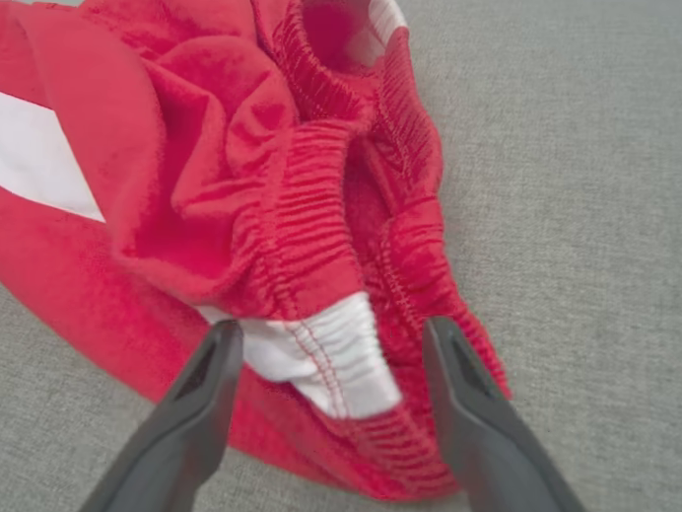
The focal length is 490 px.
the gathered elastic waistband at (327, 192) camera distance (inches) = 4.4
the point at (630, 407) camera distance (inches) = 4.2
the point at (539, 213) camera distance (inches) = 5.6
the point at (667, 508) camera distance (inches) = 3.7
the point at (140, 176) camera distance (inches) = 5.2
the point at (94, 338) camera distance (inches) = 5.7
